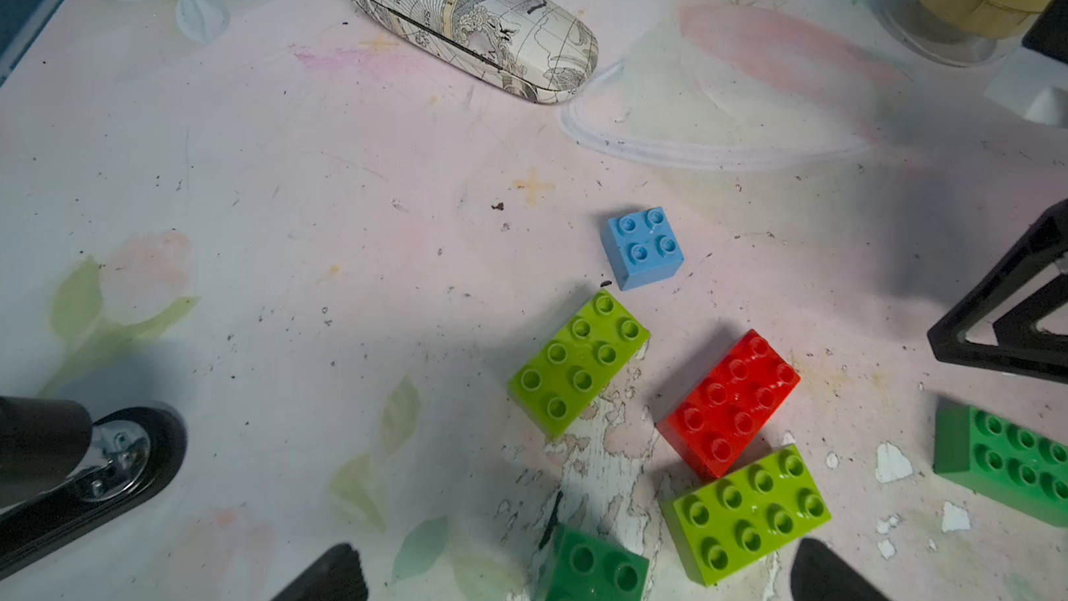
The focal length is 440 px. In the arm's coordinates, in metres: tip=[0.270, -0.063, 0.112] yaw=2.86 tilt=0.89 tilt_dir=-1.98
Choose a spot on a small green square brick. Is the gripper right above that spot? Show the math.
Small green square brick: pixel (592, 591)
Spot straight below the gripper: (539, 525)
Gap right in the image ≈ 0.014 m
Gap up in the image ≈ -0.018 m
Image right, in the arm's axes = (cos(yaw), sin(yaw)) = (cos(2.86), sin(2.86)) = (-0.961, 0.278)
Image up, in the arm's axes = (-sin(yaw), cos(yaw)) = (-0.278, -0.961)
Move = gap right × image right + gap up × image up = 0.014 × (-0.961, 0.278) + (-0.018) × (-0.278, -0.961) = (-0.008, 0.021) m
Target = tip + move = (0.270, -0.063) + (-0.008, 0.021) = (0.262, -0.042) m
Distance to move = √((-0.008)² + 0.021²) = 0.022 m
Lined up (within 0.02 m)? 0.022 ≥ 0.02, so no
